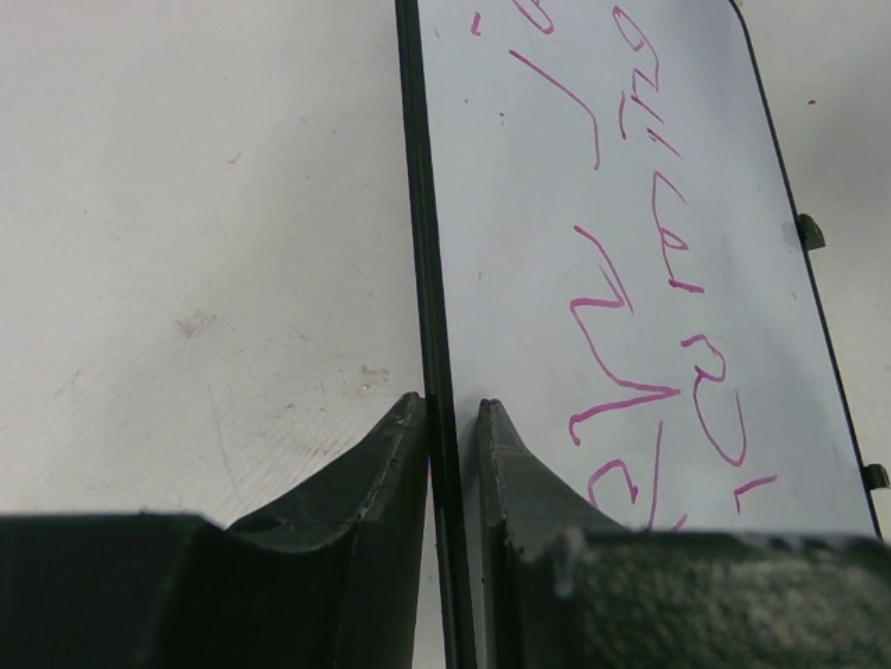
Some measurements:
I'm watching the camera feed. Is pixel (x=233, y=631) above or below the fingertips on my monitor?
below
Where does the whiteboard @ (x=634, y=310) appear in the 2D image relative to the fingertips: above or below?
above
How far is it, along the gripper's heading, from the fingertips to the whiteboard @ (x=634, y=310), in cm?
6 centimeters
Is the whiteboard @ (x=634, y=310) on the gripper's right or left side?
right
